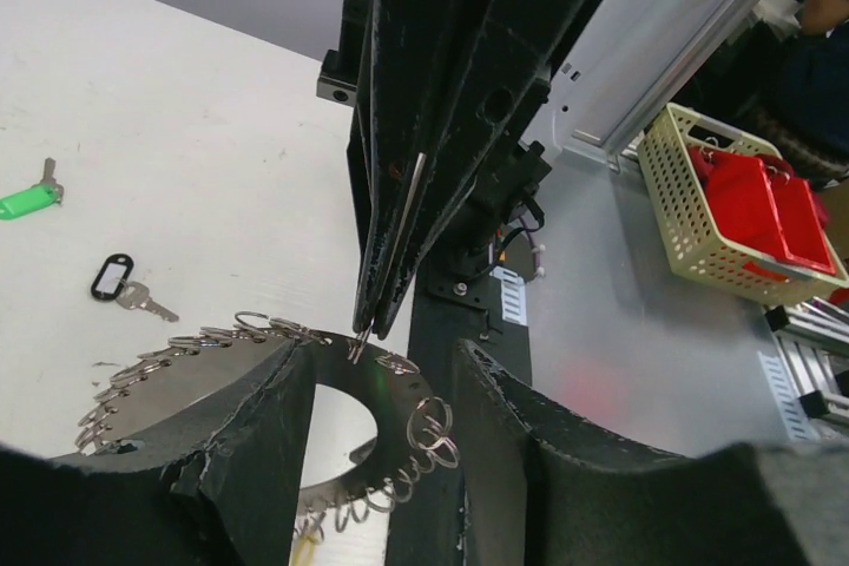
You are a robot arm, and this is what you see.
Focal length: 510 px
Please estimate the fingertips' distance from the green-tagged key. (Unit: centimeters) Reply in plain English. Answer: Straight-line range from the fingertips to the green-tagged key: 39.8 centimetres.
